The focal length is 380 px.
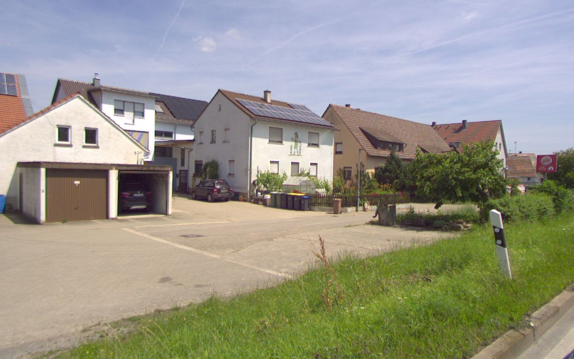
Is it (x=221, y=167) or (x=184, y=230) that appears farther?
(x=221, y=167)

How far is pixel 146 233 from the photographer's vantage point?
1380 cm

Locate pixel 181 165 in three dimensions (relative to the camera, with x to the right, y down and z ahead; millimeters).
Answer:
(-10915, -1351, 38582)

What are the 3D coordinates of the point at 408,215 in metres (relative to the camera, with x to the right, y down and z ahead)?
(5.92, 1.70, 18.97)

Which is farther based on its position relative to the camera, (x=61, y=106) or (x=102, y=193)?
(x=61, y=106)

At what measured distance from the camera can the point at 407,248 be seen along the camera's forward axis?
9917 millimetres

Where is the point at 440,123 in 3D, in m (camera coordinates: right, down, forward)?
(29.10, -10.16, 74.20)

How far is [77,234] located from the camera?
12.8 meters

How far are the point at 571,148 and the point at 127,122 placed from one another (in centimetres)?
4285

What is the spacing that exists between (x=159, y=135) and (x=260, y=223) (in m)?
27.9

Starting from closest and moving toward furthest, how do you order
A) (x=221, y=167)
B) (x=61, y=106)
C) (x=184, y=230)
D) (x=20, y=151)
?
(x=184, y=230) < (x=20, y=151) < (x=61, y=106) < (x=221, y=167)

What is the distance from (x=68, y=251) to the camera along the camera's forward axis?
9763 millimetres

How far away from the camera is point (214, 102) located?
1330 inches

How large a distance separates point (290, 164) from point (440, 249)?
2499 centimetres

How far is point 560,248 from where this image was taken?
685 cm

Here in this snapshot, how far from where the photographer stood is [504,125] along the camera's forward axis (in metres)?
67.8

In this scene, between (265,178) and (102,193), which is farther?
(265,178)

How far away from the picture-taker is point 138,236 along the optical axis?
42.4 feet

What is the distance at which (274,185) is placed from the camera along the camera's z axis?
101 ft

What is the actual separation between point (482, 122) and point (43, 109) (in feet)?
225

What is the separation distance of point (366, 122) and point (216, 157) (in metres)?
21.3

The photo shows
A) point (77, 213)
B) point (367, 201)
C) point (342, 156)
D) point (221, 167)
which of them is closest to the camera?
point (77, 213)

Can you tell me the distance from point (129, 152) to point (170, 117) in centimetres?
1570
